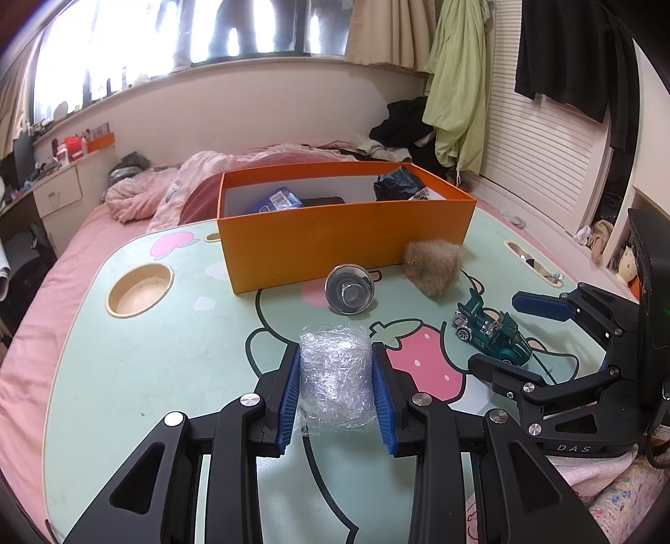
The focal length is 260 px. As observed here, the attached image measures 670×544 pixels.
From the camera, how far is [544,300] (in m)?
0.154

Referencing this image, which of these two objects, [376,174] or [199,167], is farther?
[199,167]

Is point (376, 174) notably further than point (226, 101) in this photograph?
No

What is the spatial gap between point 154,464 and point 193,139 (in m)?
1.493

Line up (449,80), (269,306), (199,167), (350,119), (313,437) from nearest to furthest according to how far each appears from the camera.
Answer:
(313,437)
(269,306)
(199,167)
(449,80)
(350,119)

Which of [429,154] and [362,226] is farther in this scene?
[429,154]

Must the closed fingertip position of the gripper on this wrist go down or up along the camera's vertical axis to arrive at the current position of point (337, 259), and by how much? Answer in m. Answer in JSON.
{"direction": "up", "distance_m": 0.056}

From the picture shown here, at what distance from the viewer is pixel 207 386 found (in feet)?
0.444

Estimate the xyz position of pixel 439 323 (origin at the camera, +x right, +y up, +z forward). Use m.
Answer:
(0.081, -0.030, 0.186)

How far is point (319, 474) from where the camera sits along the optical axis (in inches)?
4.03

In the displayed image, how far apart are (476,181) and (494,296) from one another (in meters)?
1.094

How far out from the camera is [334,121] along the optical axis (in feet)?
4.083

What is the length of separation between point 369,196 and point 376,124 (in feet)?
4.284

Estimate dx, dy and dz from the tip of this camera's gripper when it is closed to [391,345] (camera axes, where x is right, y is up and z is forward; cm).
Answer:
(3.9, -0.6, 3.9)

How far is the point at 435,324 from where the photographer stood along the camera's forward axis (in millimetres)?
185

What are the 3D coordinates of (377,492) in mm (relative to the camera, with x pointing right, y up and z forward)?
(21, -102, 95)

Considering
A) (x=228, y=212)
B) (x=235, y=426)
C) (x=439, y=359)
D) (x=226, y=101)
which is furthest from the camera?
(x=226, y=101)

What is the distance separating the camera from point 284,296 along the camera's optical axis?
20.0 centimetres

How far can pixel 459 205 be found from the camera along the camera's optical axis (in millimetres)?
217

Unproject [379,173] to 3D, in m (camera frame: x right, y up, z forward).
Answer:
(0.056, 0.139, 0.301)

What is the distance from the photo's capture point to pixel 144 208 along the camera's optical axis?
696 mm

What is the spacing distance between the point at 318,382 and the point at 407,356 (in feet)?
0.275

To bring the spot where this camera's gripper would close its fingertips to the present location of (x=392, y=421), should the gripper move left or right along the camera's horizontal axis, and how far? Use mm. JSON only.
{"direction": "right", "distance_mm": 18}

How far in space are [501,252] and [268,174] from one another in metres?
0.299

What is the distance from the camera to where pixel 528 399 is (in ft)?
0.318

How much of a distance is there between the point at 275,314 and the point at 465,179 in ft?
4.148

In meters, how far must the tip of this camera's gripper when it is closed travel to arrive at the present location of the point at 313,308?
0.066
